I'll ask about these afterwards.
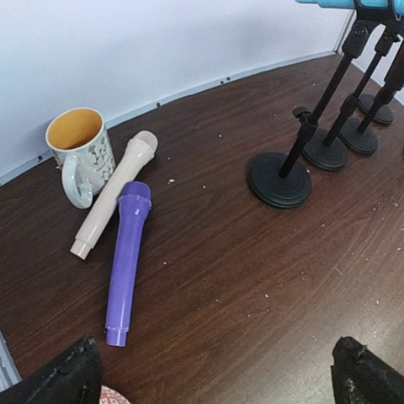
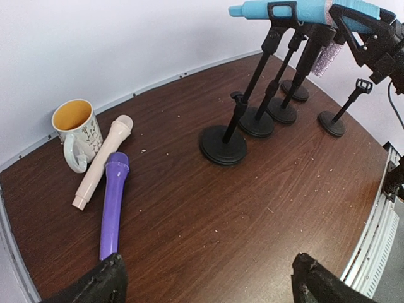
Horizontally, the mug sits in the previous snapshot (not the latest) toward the left.
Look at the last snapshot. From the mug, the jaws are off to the right as seen in the photo.
